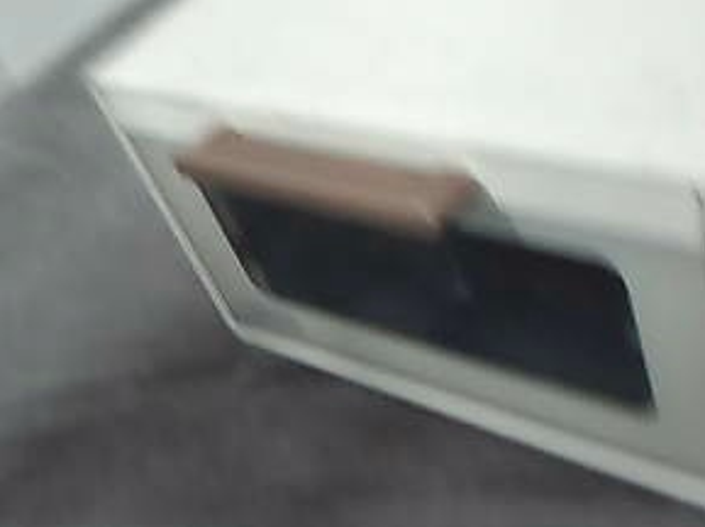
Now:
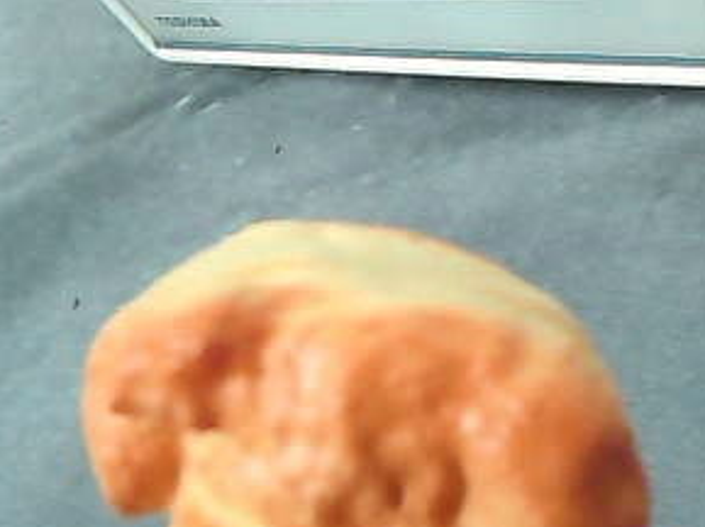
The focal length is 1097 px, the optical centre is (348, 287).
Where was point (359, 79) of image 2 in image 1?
[413, 409]
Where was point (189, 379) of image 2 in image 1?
moved
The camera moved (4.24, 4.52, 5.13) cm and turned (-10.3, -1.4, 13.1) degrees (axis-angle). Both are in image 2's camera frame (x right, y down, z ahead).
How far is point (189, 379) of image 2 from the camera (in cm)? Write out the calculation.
Match in image 1: it moved, so can't triangulate
Depth by eye ~ 8.3 cm
